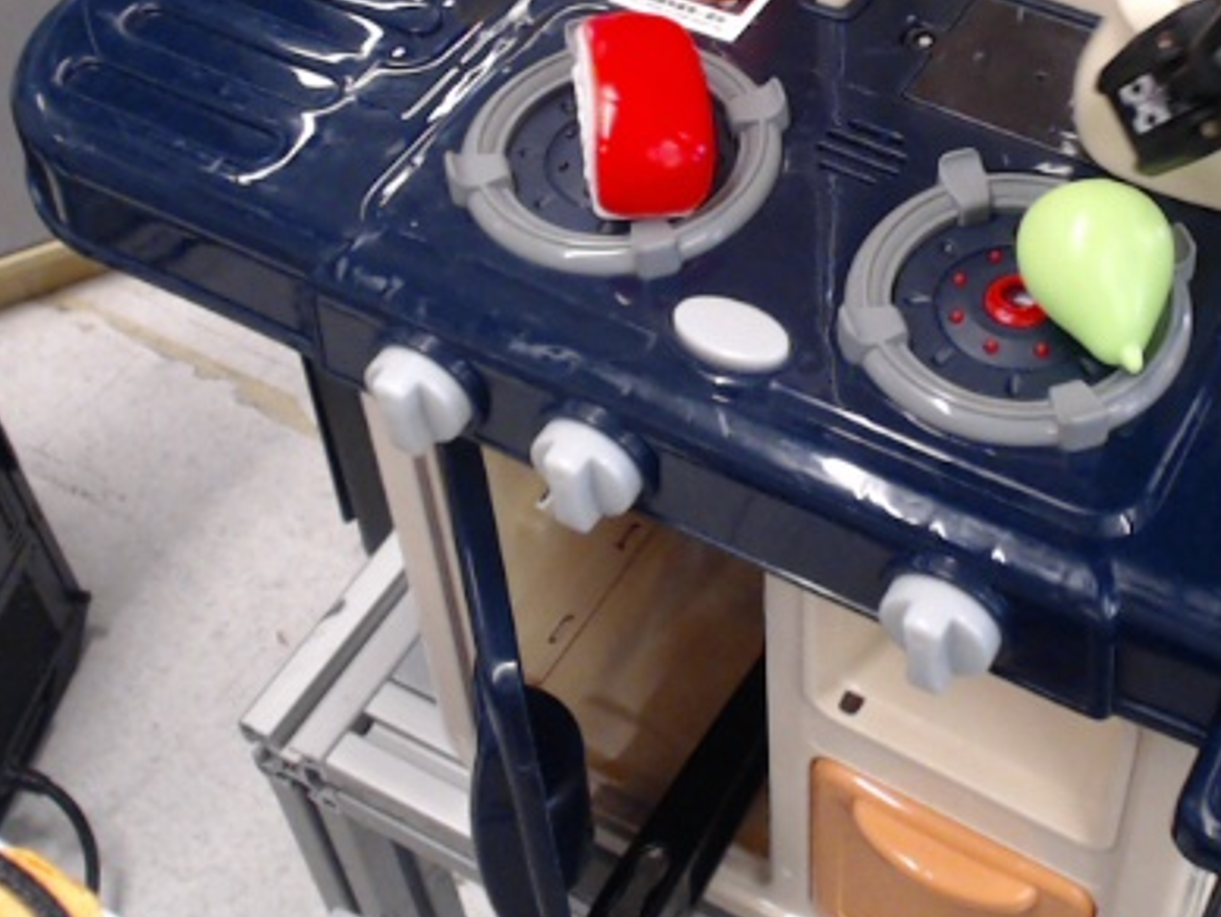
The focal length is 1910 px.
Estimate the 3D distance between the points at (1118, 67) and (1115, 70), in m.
0.002
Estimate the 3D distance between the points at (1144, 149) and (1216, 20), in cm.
5.0
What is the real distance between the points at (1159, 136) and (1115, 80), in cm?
1.6
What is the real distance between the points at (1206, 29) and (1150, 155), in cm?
5.0
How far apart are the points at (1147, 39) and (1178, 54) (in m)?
0.009
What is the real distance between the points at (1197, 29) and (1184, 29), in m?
0.004
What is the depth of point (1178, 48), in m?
0.38
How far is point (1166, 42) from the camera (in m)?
0.38
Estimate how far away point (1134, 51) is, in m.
0.39
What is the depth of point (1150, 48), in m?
0.39
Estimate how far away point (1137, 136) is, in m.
0.42
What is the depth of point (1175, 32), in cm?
37.9
